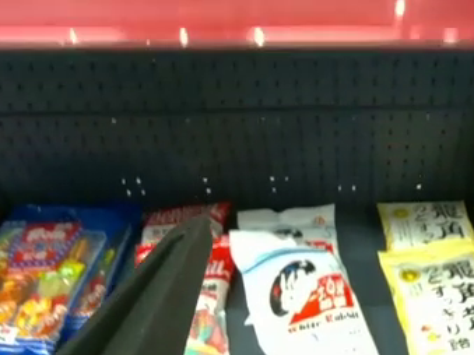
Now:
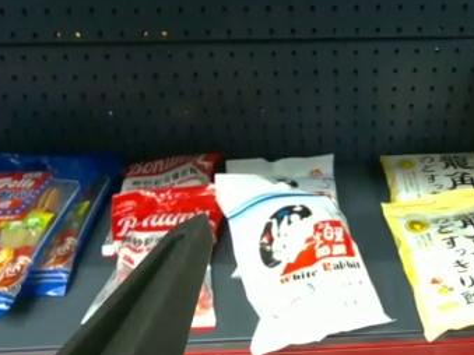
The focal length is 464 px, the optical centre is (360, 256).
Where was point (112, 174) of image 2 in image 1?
[133, 221]
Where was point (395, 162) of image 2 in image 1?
[390, 211]
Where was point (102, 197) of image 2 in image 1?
[125, 245]
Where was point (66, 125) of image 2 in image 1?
[92, 178]
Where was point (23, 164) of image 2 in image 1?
[53, 214]
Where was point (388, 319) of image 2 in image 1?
out of view
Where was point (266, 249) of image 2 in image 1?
[275, 300]
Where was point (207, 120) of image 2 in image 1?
[220, 174]
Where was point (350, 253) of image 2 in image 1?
[349, 304]
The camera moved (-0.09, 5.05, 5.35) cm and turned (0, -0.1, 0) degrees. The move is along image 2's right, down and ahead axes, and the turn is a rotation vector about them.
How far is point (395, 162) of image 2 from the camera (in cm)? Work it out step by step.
In image 1: (390, 211)
Lens distortion: small
Corrected for the turn = (390, 211) rotated by (0, 0.1, 0) degrees = (391, 211)
Disparity in y = 211 − 162 = 49 px
Pixels from centre = 211 − 256 = -45 px
Depth = (focal length × move down − pixels from centre × move ahead) ÷ disparity = (464 × 5.05 − (-45) × 5.35) ÷ 49 = (2343.2 − (-240.75)) ÷ 49 = 2583.95 ÷ 49 = 52.7 cm
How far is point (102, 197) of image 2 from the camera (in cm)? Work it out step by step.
In image 1: (125, 245)
Lens distortion: small
Corrected for the turn = (125, 245) rotated by (0, 0.1, 0) degrees = (126, 245)
Disparity in y = 245 − 197 = 48 px
Pixels from centre = 245 − 256 = -11 px
Depth = (focal length × move down − pixels from centre × move ahead) ÷ disparity = (464 × 5.05 − (-11) × 5.35) ÷ 48 = (2343.2 − (-58.85)) ÷ 48 = 2402.05 ÷ 48 = 50.0 cm
